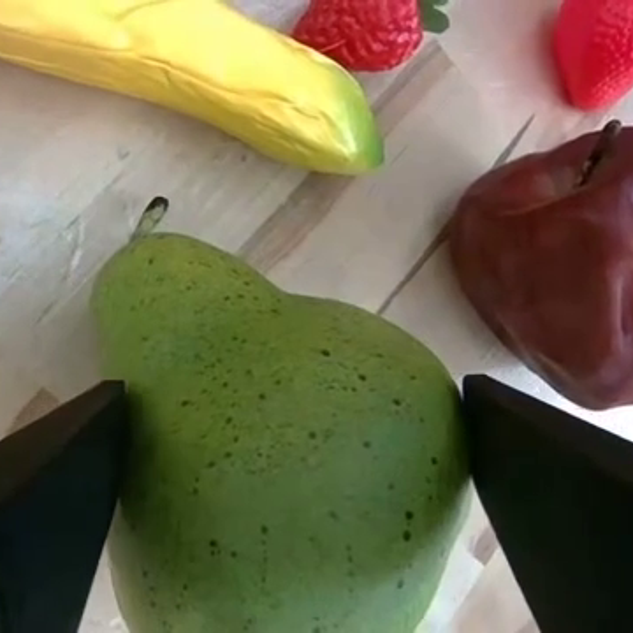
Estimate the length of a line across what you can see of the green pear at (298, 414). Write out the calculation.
Actual size ~ 5.7 cm
Edges: (130, 414), (459, 414)
Size in the image = 459 - 130 = 329 px
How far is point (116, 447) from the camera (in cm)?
9.6
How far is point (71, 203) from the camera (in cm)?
14.1
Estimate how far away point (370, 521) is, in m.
0.09
